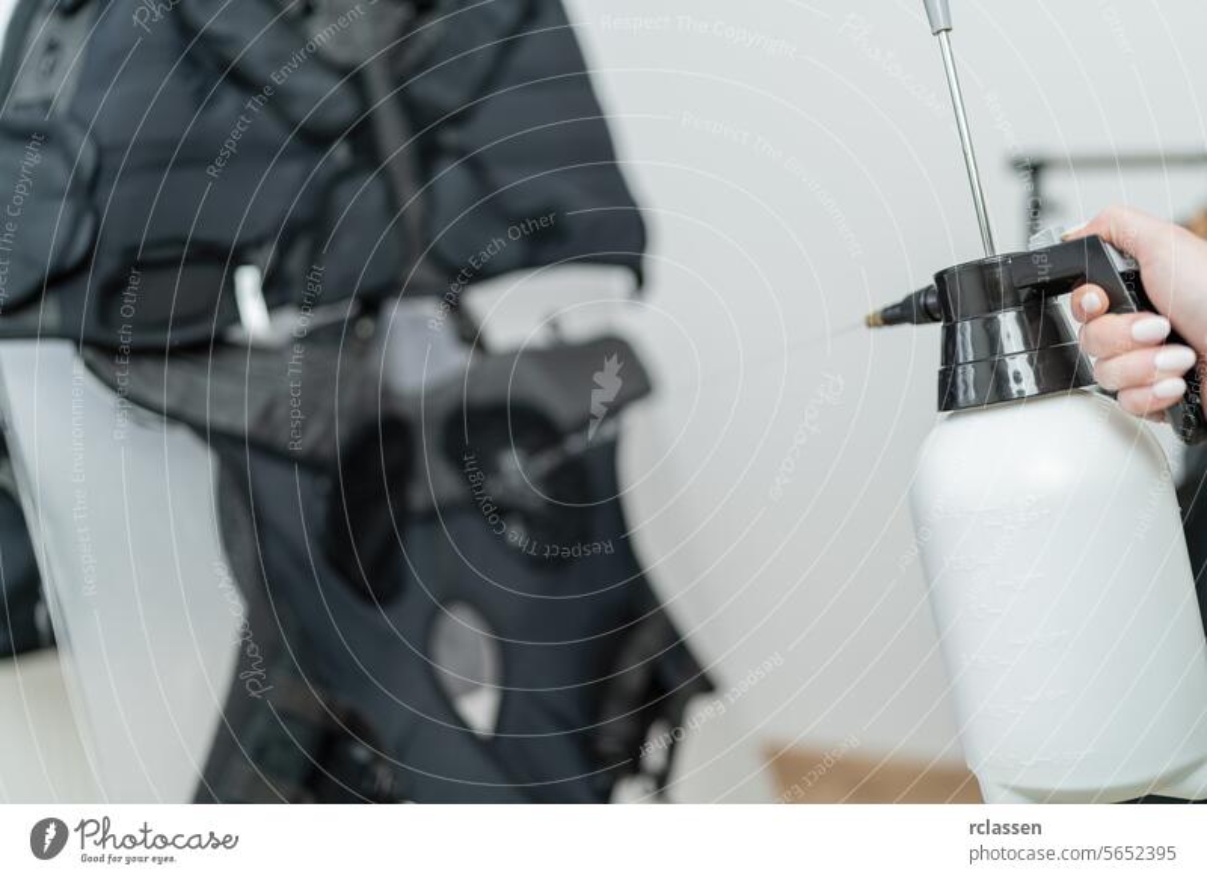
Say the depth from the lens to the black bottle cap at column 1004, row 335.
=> 68.2 centimeters.
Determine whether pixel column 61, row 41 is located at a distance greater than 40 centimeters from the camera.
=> Yes.
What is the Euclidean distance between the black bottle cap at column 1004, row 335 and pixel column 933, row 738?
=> 42.9 centimeters.
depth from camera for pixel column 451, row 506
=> 94.2 centimeters.
